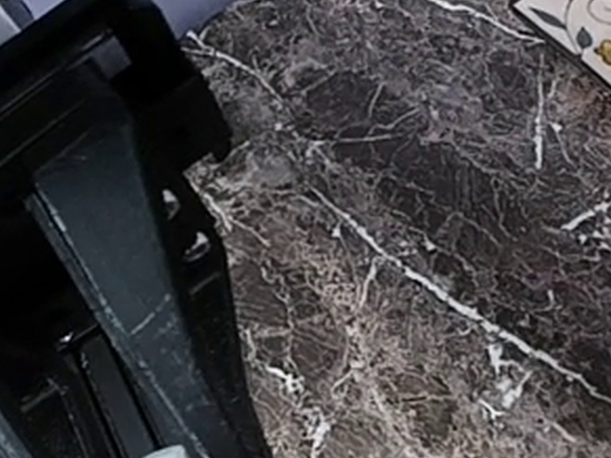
What depth would a depth sensor at the camera report for pixel (91, 181)?
Roughly 11.6cm.
How far does pixel (599, 148) sit from pixel (578, 45)?
About 9.5cm.
how far away is pixel (227, 43) from the camera in this shot
The camera is 68.8cm from pixel (227, 43).
Find the depth of pixel (395, 57).
Somewhere near 61.3cm.
